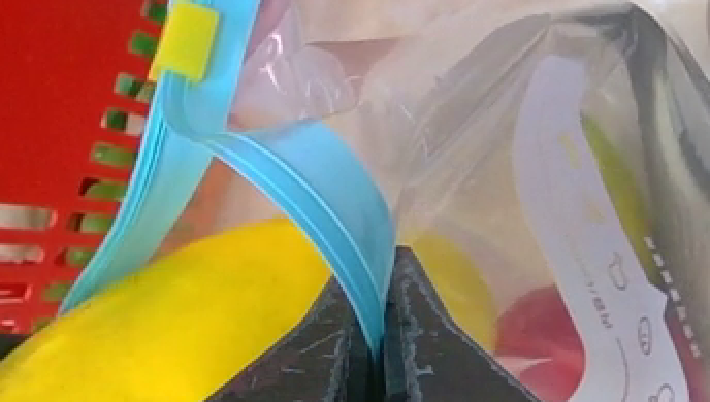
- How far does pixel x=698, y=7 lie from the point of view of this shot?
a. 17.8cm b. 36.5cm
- b
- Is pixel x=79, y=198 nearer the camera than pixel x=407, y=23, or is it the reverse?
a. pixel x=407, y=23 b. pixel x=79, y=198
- b
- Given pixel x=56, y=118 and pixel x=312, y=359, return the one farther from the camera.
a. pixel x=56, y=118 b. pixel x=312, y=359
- a
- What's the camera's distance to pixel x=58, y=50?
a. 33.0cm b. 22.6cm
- a
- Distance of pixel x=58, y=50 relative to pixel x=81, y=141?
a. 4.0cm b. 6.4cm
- a
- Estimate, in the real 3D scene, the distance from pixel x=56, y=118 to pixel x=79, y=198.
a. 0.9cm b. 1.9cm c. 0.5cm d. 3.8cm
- d
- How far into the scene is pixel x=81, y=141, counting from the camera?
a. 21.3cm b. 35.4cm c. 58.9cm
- b
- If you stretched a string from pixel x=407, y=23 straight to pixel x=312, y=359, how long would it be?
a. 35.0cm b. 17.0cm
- a
